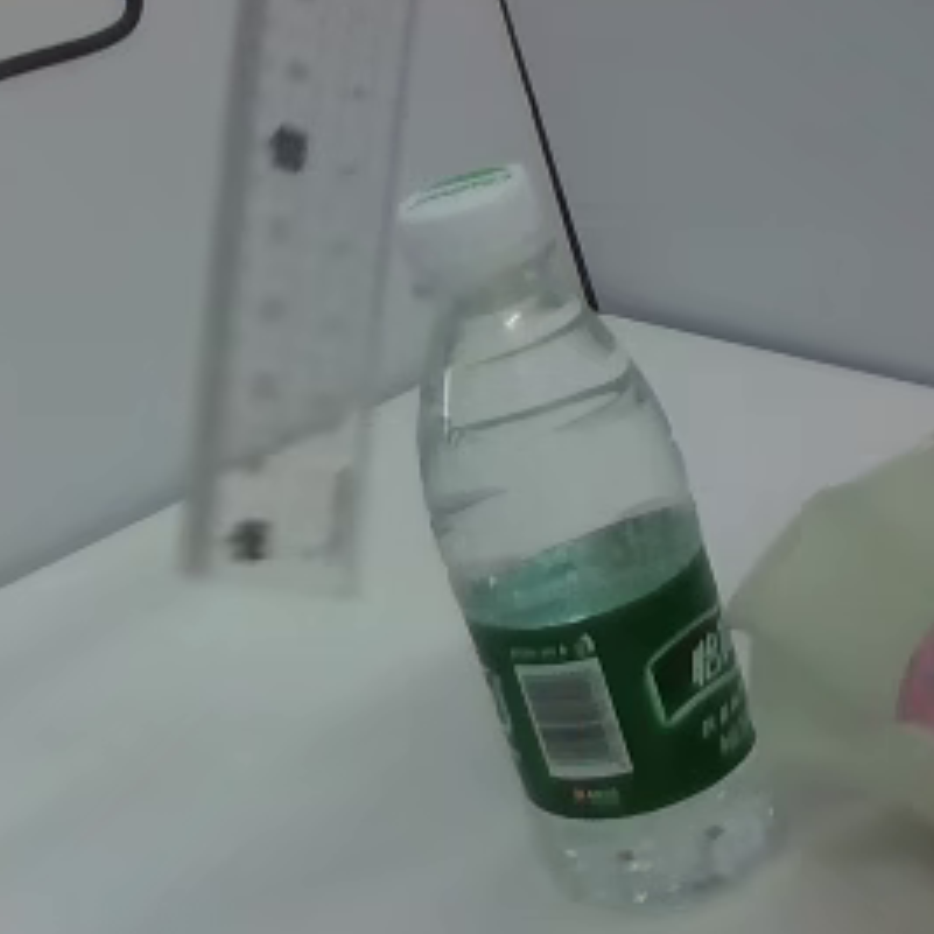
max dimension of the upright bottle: 17.9 cm
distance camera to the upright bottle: 47.7 cm
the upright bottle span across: 5.7 cm
